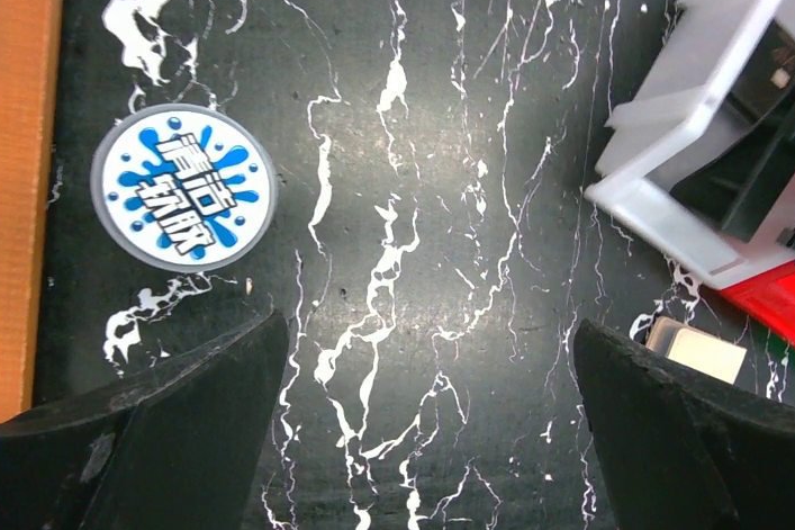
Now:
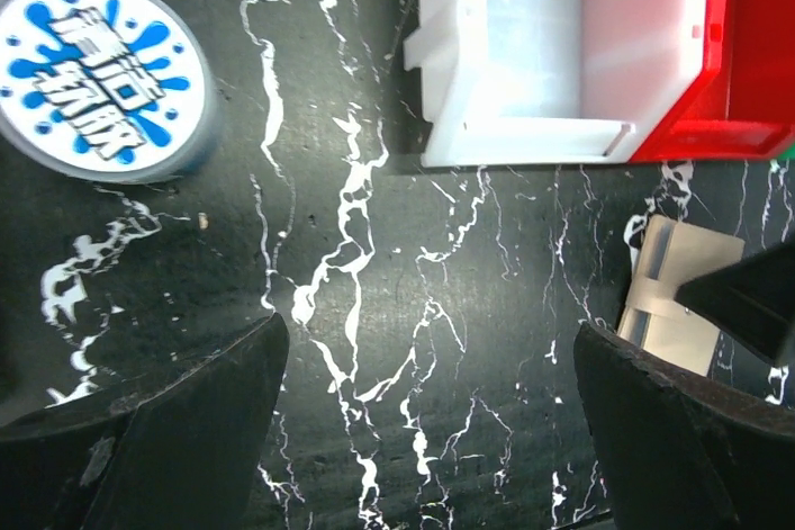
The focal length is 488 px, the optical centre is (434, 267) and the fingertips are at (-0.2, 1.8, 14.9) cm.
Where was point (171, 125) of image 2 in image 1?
[238, 229]
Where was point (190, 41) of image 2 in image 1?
[262, 158]
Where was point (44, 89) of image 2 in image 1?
[142, 195]
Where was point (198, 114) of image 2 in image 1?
[261, 220]
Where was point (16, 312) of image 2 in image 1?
[81, 348]
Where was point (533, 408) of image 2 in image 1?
[523, 482]
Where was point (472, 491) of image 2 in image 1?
out of view
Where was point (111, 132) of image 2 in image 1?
[189, 232]
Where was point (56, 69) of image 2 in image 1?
[155, 180]
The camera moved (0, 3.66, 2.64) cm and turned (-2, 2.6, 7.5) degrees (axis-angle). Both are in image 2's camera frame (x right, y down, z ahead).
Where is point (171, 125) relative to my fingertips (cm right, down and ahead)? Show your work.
Match in image 1: (238, 229)
Lens distortion: small
Without the rotation = (238, 229) rotated by (2, -2.6, -7.5) degrees = (207, 239)
Disparity in y = 239 - 125 = 114 px
Pixels from centre = 239 - 267 = -28 px
Depth = (focal length * move down - pixels from centre * move ahead) / disparity = (488 * 3.66 - (-28) * 2.64) / 114 = (1786.08 - (-73.92)) / 114 = 1860 / 114 = 16.3 cm
Right of the camera = (x - centre x) * depth / focal length = (171 - 434) * 16.3 / 488 = -8.8 cm
Down from the camera = (y - centre y) * depth / focal length = (125 - 267) * 16.3 / 488 = -4.7 cm
Offset = (right, down, depth) - fingertips = (-8.8, -4.7, 16.3) - (-0.2, 1.8, 14.9) = (-8.6, -6.5, 1.4) cm
Between the fingers? no
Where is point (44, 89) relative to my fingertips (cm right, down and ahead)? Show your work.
Match in image 1: (142, 195)
Lens distortion: small
Without the rotation = (142, 195) rotated by (2, -2.6, -7.5) degrees = (101, 217)
Disparity in y = 217 - 89 = 128 px
Pixels from centre = 217 - 267 = -50 px
Depth = (focal length * move down - pixels from centre * move ahead) / disparity = (488 * 3.66 - (-50) * 2.64) / 128 = (1786.08 - (-132)) / 128 = 1918.08 / 128 = 15.0 cm
Right of the camera: about -12.2 cm
Down from the camera: about -5.5 cm
Offset = (right, down, depth) - fingertips = (-12.2, -5.5, 15.0) - (-0.2, 1.8, 14.9) = (-12.0, -7.3, 0.1) cm
Between the fingers? no
